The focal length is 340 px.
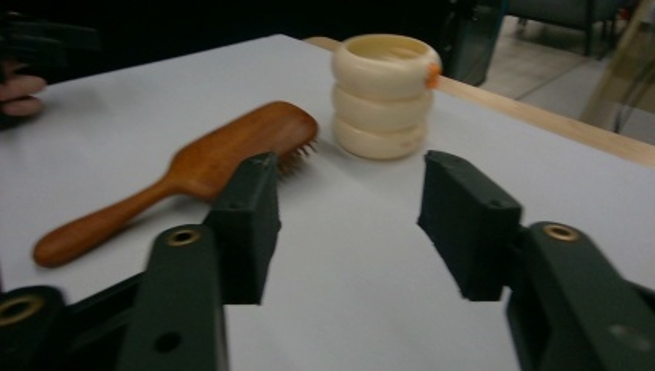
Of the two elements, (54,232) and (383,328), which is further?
(54,232)

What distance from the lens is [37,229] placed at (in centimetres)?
27.0

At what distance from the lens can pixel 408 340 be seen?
7.90 inches

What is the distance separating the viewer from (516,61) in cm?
271.6

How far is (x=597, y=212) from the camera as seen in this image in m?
0.287

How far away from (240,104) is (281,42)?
0.274 m

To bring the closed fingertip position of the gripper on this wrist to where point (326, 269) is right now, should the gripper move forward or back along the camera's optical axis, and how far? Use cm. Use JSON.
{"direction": "forward", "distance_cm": 12.9}

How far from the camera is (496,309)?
216 mm

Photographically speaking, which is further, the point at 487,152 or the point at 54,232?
the point at 487,152

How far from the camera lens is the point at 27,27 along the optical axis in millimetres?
367

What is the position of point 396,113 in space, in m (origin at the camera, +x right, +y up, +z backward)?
(0.065, 0.067, -0.309)

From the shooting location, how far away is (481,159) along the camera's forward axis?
34.8 centimetres

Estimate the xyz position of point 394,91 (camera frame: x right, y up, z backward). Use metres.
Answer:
(0.060, 0.083, -0.294)

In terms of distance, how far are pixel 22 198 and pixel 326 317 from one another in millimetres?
295

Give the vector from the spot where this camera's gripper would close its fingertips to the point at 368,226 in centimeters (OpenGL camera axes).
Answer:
(2.6, -2.5, -16.2)

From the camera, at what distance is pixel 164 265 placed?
6.4 cm

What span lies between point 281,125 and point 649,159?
0.422 metres

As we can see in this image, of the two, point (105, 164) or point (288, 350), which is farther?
point (105, 164)

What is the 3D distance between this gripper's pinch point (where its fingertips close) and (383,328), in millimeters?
127

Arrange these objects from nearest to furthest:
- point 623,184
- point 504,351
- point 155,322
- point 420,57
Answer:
point 155,322, point 504,351, point 420,57, point 623,184

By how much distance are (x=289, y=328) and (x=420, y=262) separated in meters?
0.105

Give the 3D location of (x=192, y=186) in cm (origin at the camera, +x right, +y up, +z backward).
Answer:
(-10.5, 0.0, -26.3)

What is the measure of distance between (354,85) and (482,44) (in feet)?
6.729

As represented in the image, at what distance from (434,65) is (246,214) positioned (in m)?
0.272

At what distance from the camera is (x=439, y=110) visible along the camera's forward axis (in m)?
0.434

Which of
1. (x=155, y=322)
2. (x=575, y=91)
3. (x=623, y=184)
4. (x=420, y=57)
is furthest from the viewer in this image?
(x=575, y=91)

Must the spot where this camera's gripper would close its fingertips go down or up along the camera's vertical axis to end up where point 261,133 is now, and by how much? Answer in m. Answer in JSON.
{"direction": "up", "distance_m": 0.054}
